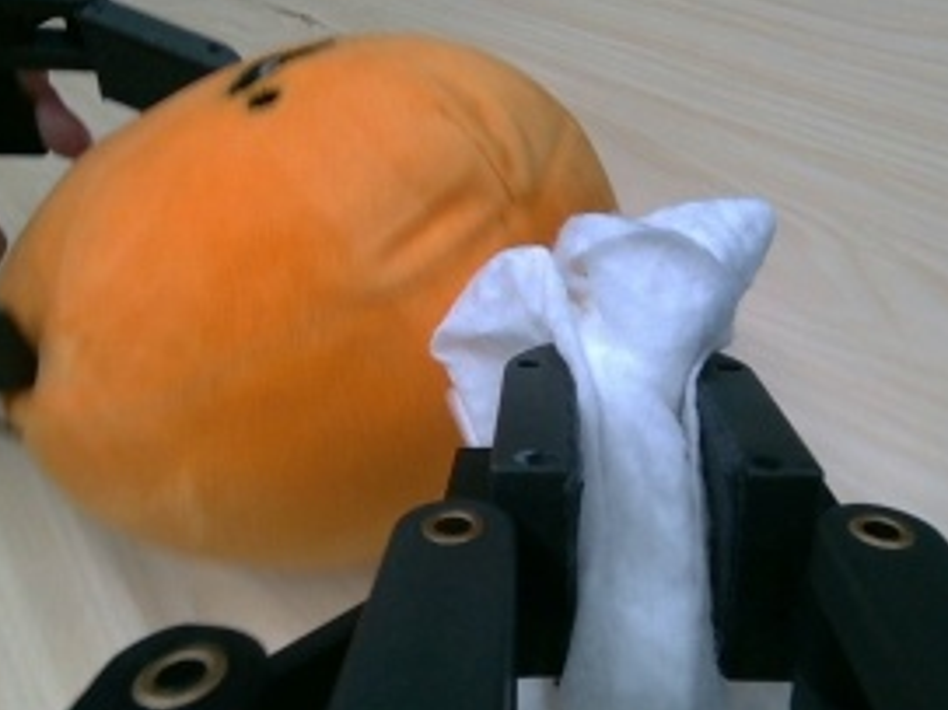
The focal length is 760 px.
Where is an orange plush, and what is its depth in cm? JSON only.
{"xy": [250, 253], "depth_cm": 12.9}
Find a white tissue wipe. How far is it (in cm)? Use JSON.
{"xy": [624, 295], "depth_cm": 10.3}
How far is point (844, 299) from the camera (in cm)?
20.3
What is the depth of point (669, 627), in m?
0.078
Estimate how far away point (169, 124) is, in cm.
13.5
